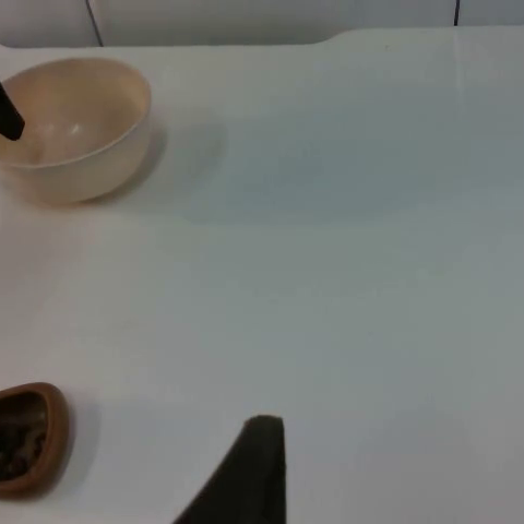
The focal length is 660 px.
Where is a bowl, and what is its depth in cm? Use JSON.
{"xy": [63, 124], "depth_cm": 61.6}
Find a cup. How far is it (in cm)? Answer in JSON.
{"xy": [2, 438], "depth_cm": 43.3}
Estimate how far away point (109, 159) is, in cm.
53.0
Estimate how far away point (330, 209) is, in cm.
55.8
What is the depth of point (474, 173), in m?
0.57
